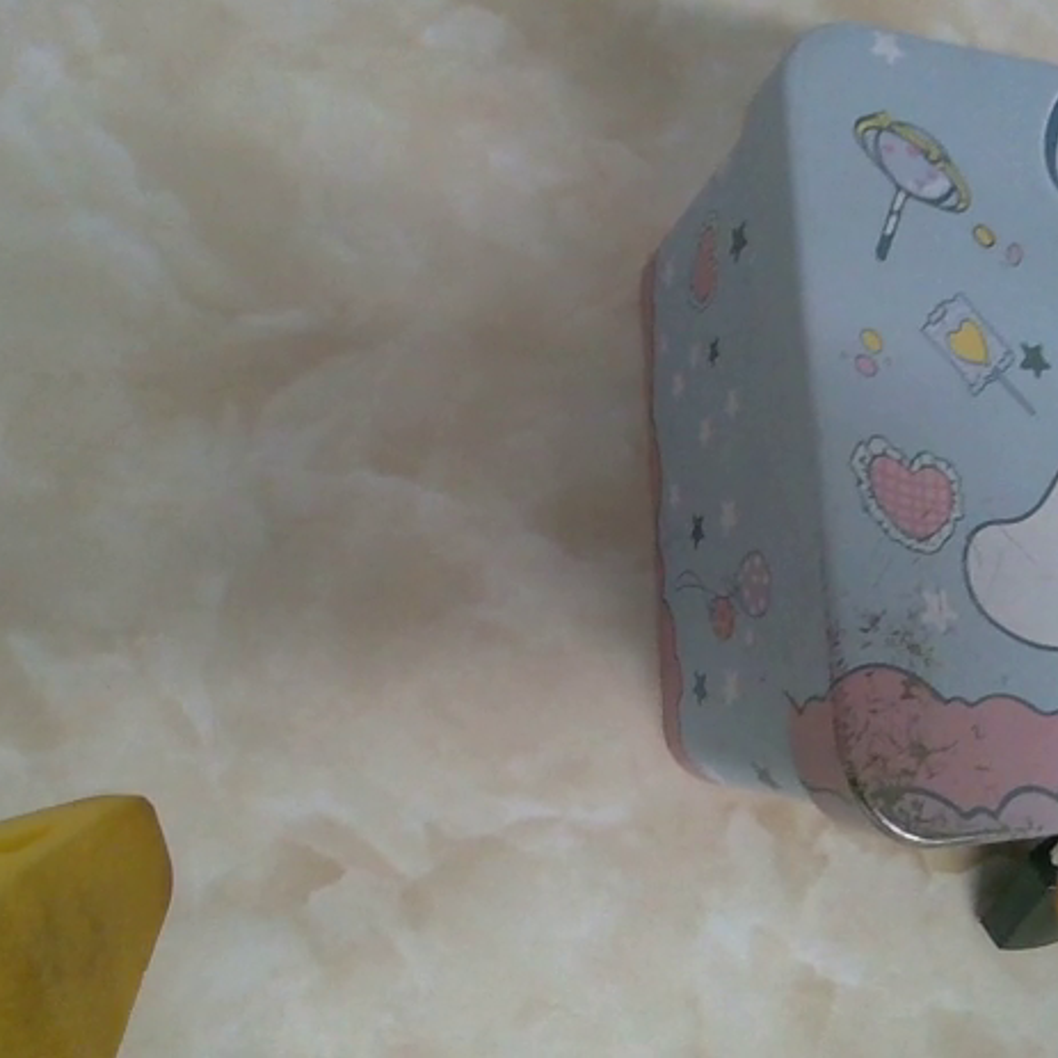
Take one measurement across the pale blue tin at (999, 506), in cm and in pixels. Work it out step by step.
Actual size ~ 12.9 cm
Opposite edges: (999, 58), (999, 842)
Size in pixels = 842 - 58 = 784 px
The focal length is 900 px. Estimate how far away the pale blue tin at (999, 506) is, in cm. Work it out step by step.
Distance from the camera = focal length * actual size / size in pixels = 900 * 12.9 / 784 = 14.8 cm
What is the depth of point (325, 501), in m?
0.180
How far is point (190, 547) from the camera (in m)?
0.171
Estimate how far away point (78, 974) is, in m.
0.081
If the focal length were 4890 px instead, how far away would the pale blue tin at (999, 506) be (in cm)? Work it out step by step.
Distance from the camera = focal length * actual size / size in pixels = 4890 * 12.9 / 784 = 80.5 cm
